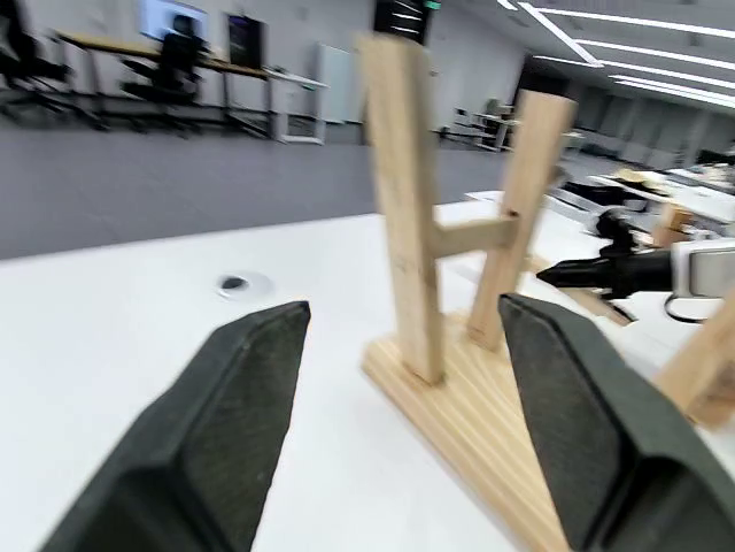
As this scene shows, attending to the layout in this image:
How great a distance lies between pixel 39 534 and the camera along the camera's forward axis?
172mm

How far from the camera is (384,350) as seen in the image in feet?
1.007

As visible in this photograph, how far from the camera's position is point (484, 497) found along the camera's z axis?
234 mm

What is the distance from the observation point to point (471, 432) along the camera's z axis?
9.91 inches

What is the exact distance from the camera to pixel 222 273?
15.84 inches

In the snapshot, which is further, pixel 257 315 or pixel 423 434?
pixel 423 434

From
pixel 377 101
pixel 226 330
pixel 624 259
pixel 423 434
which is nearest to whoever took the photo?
pixel 226 330

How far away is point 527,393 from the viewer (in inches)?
3.24

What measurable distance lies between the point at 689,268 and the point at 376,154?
0.340 m

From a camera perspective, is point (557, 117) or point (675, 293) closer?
point (557, 117)

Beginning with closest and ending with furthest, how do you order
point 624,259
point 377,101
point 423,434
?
point 377,101 < point 423,434 < point 624,259

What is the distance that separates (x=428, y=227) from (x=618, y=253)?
0.297 m

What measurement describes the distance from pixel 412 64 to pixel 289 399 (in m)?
0.166

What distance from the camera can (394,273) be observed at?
249 millimetres

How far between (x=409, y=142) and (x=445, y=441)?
20.3 cm

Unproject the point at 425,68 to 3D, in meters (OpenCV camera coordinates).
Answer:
(0.020, -0.114, 0.176)

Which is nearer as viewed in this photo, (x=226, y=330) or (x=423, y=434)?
(x=226, y=330)

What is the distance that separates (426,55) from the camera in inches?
6.90

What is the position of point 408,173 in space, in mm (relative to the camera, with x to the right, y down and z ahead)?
(13, -69, 198)

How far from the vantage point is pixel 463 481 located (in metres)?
0.246

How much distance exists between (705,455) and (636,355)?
0.461m

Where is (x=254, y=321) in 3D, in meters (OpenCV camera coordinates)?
(-0.029, 0.006, 0.075)

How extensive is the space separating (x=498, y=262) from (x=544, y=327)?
0.770 ft
